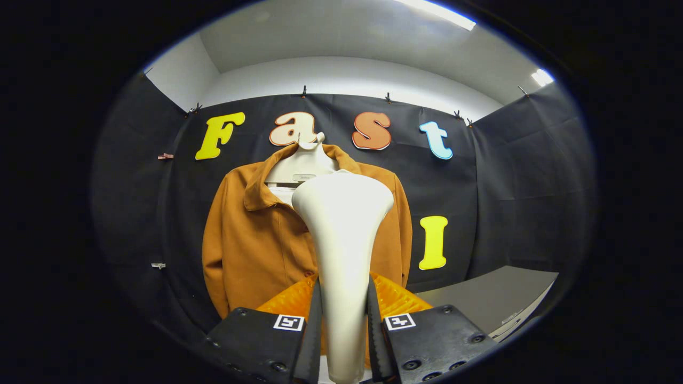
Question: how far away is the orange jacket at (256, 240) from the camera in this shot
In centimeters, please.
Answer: Its depth is about 26.9 centimeters.

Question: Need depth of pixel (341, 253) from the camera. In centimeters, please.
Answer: About 11.6 centimeters.

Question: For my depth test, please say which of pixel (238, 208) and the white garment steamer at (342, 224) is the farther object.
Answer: Pixel (238, 208), by depth.

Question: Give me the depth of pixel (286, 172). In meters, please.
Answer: That's 0.320 meters.

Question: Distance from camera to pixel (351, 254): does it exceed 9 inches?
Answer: No

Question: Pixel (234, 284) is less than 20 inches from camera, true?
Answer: Yes

